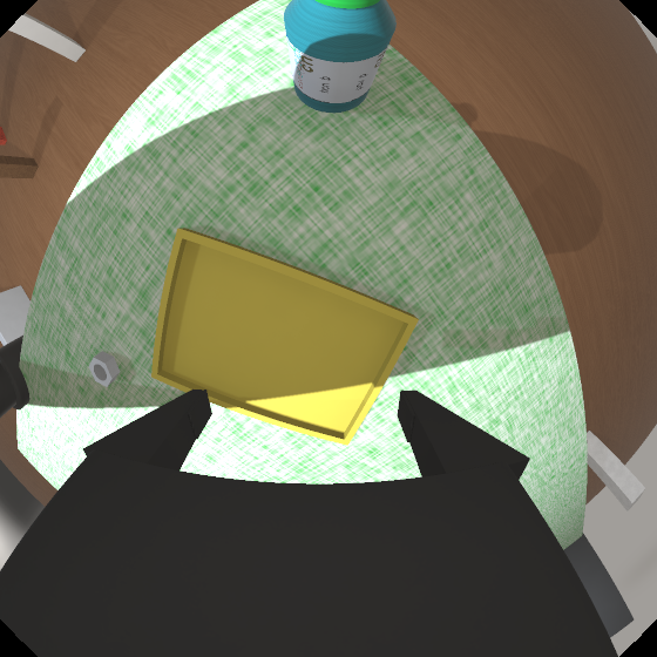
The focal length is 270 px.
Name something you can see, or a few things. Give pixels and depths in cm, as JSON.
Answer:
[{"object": "tray", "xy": [273, 338], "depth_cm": 18.4}, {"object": "bottle", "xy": [337, 49], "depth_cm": 6.9}, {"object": "nut", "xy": [108, 365], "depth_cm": 17.7}]

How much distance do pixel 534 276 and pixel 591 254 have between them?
4.236 ft

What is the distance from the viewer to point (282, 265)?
160 millimetres

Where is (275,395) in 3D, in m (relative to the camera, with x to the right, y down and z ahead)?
(-0.040, 0.051, 0.200)

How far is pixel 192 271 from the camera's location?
6.50 inches

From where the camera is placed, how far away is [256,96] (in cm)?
12.9

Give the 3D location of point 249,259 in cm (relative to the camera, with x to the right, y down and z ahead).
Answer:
(-4.8, -4.2, 15.7)

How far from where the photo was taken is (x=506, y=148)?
0.688 m

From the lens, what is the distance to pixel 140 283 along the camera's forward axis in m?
0.168

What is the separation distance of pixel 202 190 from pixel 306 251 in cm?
8.2

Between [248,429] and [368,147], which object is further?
[248,429]

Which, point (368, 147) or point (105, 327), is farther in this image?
point (105, 327)

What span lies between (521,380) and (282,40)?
13.68 inches

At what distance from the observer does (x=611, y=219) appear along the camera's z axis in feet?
2.498

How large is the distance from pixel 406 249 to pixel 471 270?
5.3cm

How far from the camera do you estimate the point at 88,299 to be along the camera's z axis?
0.551ft

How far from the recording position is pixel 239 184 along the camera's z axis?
5.93 inches

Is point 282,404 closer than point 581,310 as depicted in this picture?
Yes
